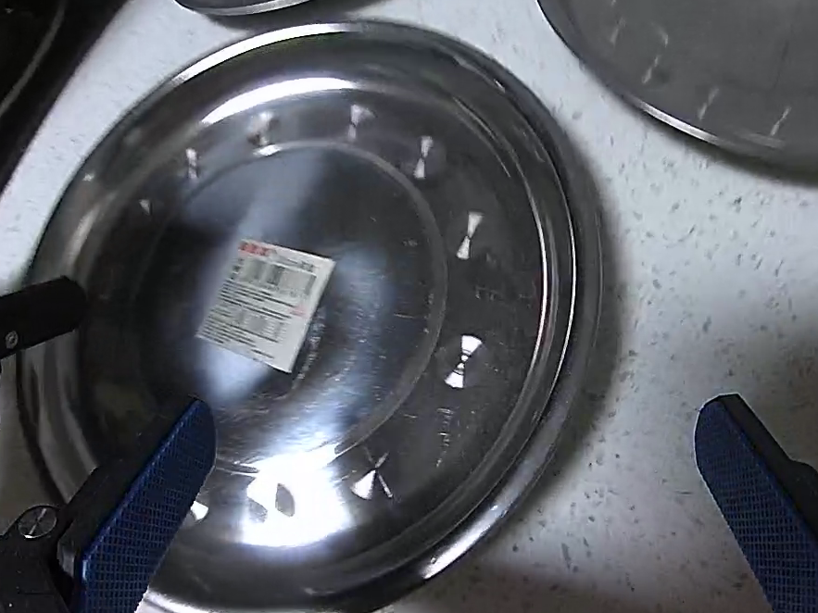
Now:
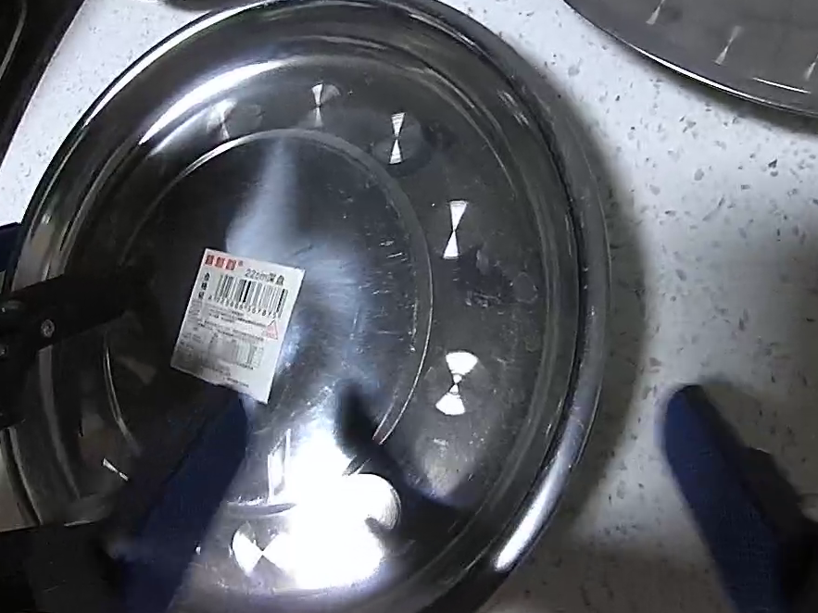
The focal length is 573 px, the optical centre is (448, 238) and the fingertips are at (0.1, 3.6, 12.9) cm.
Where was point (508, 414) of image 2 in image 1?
[507, 389]
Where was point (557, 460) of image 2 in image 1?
[544, 430]
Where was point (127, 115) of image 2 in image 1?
[170, 115]
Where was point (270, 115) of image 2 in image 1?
[309, 128]
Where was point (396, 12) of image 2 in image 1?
[430, 50]
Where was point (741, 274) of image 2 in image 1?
[706, 287]
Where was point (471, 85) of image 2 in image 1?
[491, 117]
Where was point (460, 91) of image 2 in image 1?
[482, 121]
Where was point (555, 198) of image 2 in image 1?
[558, 214]
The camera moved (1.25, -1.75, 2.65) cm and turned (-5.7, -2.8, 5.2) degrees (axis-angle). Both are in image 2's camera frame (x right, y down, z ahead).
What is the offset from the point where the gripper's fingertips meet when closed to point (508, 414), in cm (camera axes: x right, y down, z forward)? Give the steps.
Match in image 1: (507, 389)
Lens distortion: small
Without the rotation = (507, 389) rotated by (5.7, 2.8, -5.2) degrees = (545, 323)
Disparity in y = 323 - 414 = -91 px
Pixels from centre = 323 - 238 = 85 px
Depth = (focal length * move down - pixels from centre * move ahead) / disparity = (573 * (-1.75) - 85 * 2.65) / (-91) = (-1002.75 - 225.25) / (-91) = -1228 / (-91) = 13.5 cm
Right of the camera ~ 1.5 cm
Down from the camera ~ 4.3 cm
From the fingertips = (right, down, depth) - fingertips = (1.5, 4.3, 13.5) - (0.1, 3.6, 12.9) = (1.4, 0.7, 0.6) cm
Would closing now pinch that exact spot? yes
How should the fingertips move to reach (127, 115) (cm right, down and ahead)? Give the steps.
Match in image 1: (170, 115)
Lens distortion: too large to triangulate
Estimated depth ~ 19.4 cm
Right of the camera ~ -12.5 cm
Down from the camera ~ -4.8 cm
From the fingertips = (right, down, depth) - fingertips = (-12.5, -4.8, 19.4) - (0.1, 3.6, 12.9) = (-12.6, -8.4, 6.5) cm
Would closing now pinch that exact spot? no
